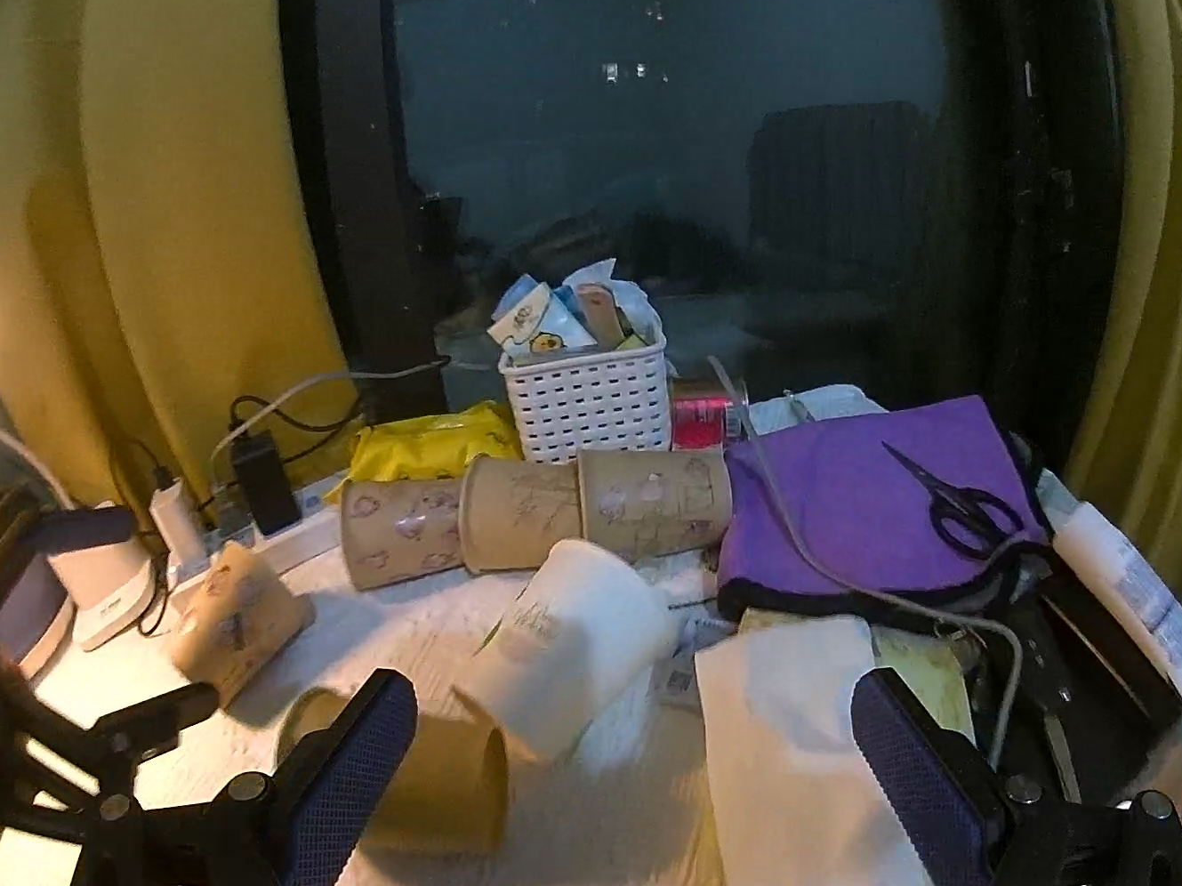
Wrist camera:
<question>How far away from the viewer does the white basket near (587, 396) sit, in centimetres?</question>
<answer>It's roughly 31.9 centimetres from the lens.</answer>
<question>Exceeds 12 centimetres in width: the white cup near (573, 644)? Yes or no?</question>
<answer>No.</answer>
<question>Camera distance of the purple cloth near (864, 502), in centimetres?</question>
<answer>About 29.9 centimetres from the camera.</answer>
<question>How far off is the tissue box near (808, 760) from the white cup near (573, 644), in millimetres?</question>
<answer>Straight line: 100 millimetres.</answer>
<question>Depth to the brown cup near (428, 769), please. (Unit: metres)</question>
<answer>It's roughly 0.166 metres from the lens.</answer>
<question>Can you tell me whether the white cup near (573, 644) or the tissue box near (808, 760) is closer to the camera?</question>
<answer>That would be the tissue box.</answer>
